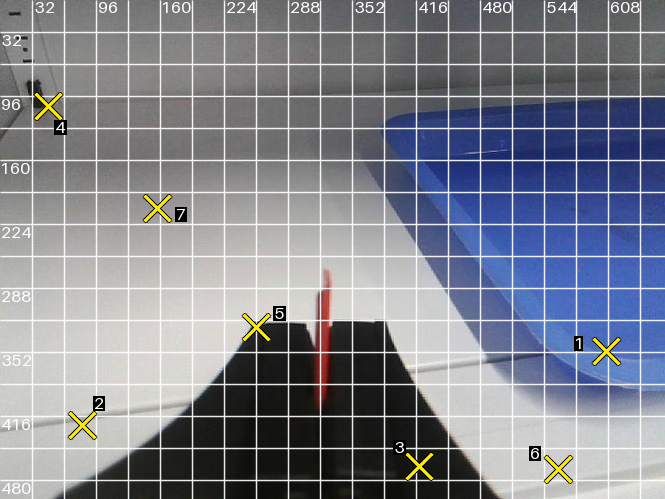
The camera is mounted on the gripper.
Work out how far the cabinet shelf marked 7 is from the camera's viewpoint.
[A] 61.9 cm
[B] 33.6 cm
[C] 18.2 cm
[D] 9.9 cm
[B] 33.6 cm
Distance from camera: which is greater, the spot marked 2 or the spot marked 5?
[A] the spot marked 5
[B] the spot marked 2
[B] the spot marked 2
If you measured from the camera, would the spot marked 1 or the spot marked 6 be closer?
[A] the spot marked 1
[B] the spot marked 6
[B] the spot marked 6
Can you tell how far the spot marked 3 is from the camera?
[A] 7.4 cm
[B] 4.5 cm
[A] 7.4 cm
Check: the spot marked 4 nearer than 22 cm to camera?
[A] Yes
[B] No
[B] No
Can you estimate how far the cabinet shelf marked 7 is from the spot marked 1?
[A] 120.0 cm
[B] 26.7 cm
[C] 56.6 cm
[B] 26.7 cm
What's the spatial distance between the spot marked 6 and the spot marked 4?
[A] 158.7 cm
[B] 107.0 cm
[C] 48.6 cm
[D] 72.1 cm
[C] 48.6 cm
